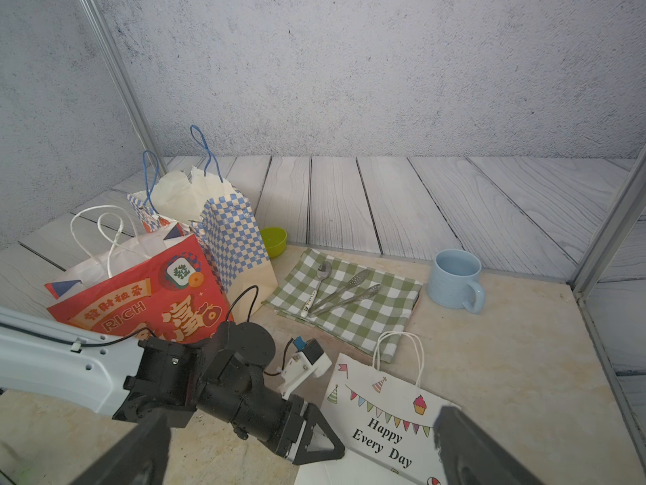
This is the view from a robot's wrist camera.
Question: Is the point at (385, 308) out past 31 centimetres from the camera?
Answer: Yep

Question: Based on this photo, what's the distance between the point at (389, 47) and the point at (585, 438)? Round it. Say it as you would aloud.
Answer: Sixty-seven centimetres

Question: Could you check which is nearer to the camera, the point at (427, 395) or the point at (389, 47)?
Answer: The point at (427, 395)

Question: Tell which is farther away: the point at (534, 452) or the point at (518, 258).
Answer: The point at (518, 258)

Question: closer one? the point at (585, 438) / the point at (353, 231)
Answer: The point at (585, 438)

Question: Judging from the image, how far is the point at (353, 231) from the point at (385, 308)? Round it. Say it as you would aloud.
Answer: Twenty-four centimetres

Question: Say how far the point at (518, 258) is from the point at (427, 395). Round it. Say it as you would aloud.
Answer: Thirty-eight centimetres

